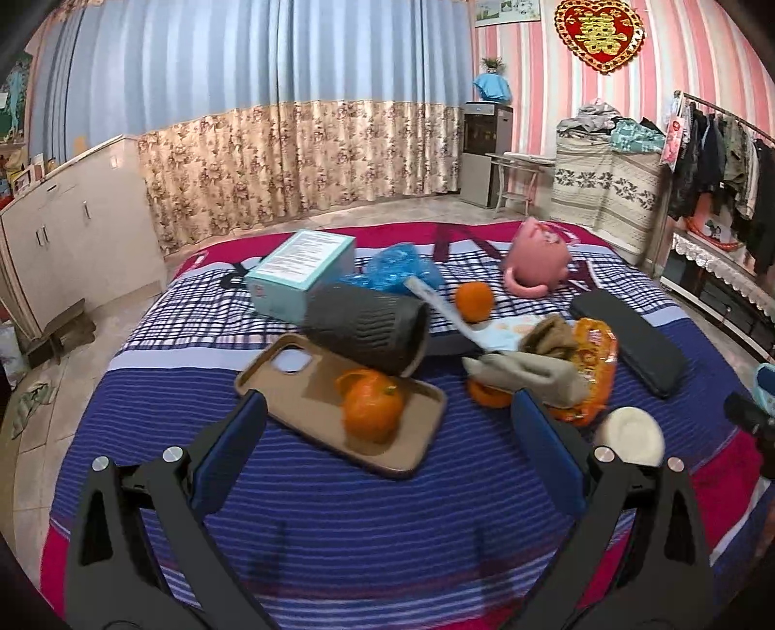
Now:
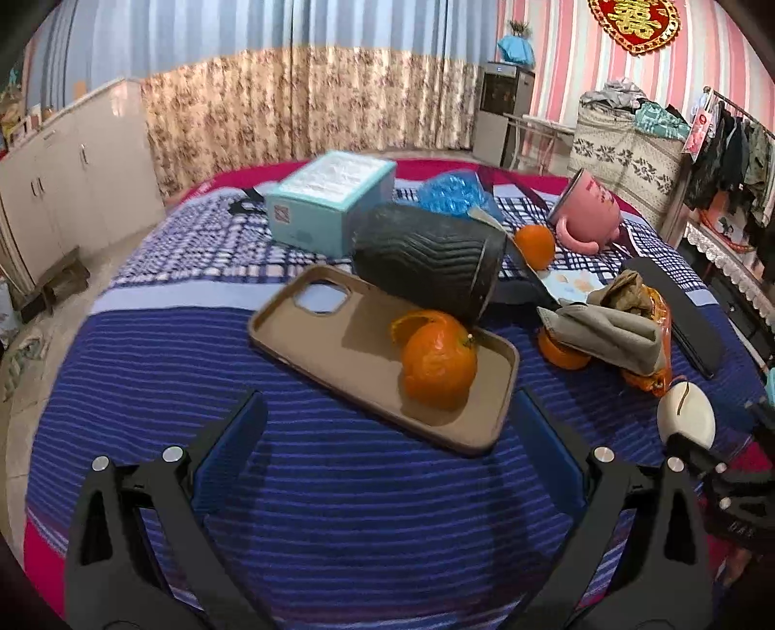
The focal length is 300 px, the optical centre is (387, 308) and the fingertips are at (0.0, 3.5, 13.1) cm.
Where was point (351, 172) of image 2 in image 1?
[314, 251]
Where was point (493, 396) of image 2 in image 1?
[420, 432]
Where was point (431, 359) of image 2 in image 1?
[360, 406]
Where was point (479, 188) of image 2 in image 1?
[420, 257]
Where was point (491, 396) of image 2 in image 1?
[418, 432]
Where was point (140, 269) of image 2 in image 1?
[149, 334]
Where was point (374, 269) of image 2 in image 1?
[321, 339]
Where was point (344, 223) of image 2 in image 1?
[306, 299]
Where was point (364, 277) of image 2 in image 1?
[316, 345]
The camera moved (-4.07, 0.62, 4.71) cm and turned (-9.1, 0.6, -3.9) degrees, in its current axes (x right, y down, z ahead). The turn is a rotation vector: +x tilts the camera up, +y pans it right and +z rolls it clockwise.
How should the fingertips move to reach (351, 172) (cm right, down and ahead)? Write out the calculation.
Same point in image 1: (314, 251)
Lens distortion: small
With the camera's turn undone = (314, 251) rotated by (9.1, -0.6, 3.9) degrees = (313, 194)
Shift in x = 313 - 351 = -38 px
Pixels from centre = 313 - 387 = -74 px
Depth = (focal length · move right - pixels from centre · move ahead) / shift = (300 · (-4.07) - (-74) · 4.71) / (-38) = (-1221 - (-348.54)) / (-38) = -872.46 / (-38) = 23.0 cm
Right of the camera ≈ -3.0 cm
Down from the camera ≈ -11.3 cm
From the fingertips = (right, down, depth) - fingertips = (-3.0, -11.3, 23.0) - (0.0, 3.5, 13.1) = (-3.0, -14.8, 9.9) cm
Between the fingers? no
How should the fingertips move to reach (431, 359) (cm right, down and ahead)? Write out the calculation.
Same point in image 1: (360, 406)
Lens distortion: small
With the camera's turn undone = (360, 406) rotated by (9.1, -0.6, 3.9) degrees = (353, 354)
Shift in x = 353 - 431 = -78 px
Pixels from centre = 353 - 387 = -34 px
Depth = (focal length · move right - pixels from centre · move ahead) / shift = (300 · (-4.07) - (-34) · 4.71) / (-78) = (-1221 - (-160.14)) / (-78) = -1060.86 / (-78) = 13.6 cm
Right of the camera = (x - centre x) · depth / focal length = (431 - 387) · 13.6 / 300 = 2.0 cm
Down from the camera = (y - centre y) · depth / focal length = (359 - 308) · 13.6 / 300 = 2.3 cm
From the fingertips = (right, down, depth) - fingertips = (2.0, 2.3, 13.6) - (0.0, 3.5, 13.1) = (2.0, -1.2, 0.5) cm
Between the fingers? maybe
